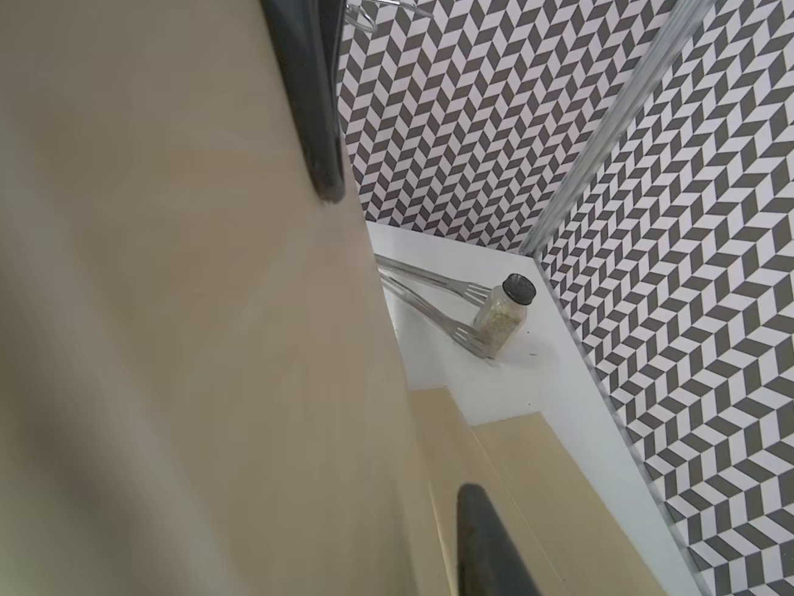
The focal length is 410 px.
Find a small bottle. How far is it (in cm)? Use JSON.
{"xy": [500, 315], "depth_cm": 54.2}
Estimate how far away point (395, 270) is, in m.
0.693
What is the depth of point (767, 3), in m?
0.498
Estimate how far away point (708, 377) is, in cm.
49.0
